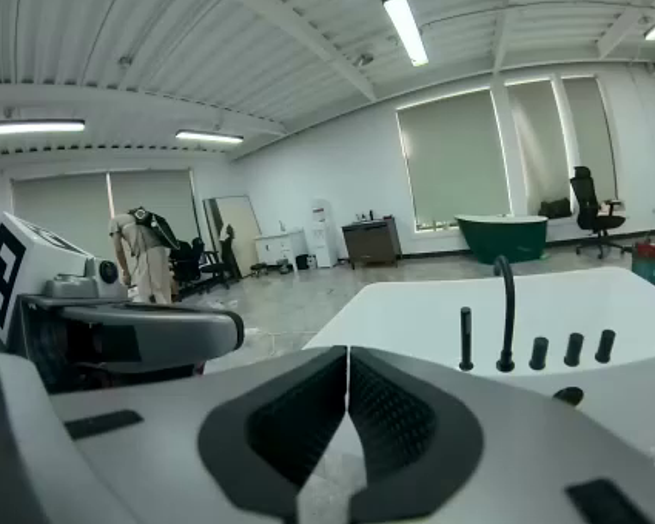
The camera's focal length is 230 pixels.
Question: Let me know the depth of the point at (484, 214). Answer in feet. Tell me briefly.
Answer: That's 12.0 ft.

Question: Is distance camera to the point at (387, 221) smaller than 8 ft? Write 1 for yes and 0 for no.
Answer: 0

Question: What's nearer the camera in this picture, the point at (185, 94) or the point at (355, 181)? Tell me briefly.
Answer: The point at (185, 94), I think.

